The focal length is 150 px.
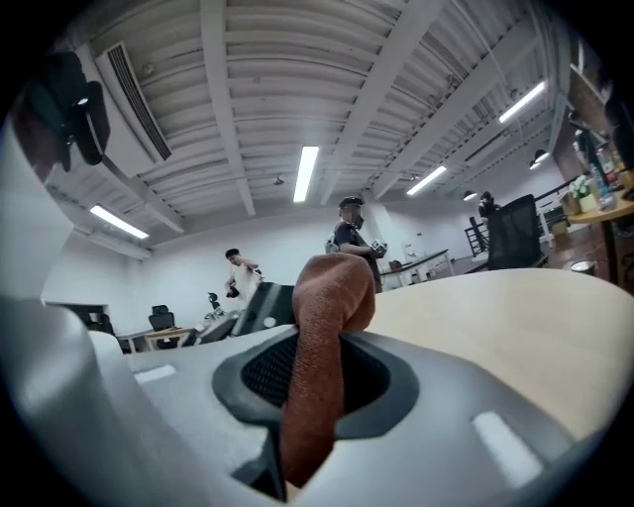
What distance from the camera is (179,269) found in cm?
274.1

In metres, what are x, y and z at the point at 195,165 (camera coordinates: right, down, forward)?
(-2.002, -1.426, 1.824)

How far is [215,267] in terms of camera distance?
2.988 metres

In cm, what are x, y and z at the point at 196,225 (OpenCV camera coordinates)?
(-299.7, -68.2, 306.0)

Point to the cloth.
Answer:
(323, 328)

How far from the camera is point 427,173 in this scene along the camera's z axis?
3.576m

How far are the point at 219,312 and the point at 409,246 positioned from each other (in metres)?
4.803

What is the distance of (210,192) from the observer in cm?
254.9

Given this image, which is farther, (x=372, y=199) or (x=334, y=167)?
(x=372, y=199)

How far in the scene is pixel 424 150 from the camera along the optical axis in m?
2.371

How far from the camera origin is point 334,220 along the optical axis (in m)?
3.980

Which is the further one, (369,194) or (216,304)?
(369,194)

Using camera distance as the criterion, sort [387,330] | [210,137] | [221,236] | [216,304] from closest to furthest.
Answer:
[387,330]
[210,137]
[216,304]
[221,236]

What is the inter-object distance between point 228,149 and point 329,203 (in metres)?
2.902

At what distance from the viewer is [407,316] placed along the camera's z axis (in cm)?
37.8

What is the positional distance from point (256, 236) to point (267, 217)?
56.5 centimetres

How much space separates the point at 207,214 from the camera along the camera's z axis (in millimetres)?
3180

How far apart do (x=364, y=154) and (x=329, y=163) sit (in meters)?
0.780
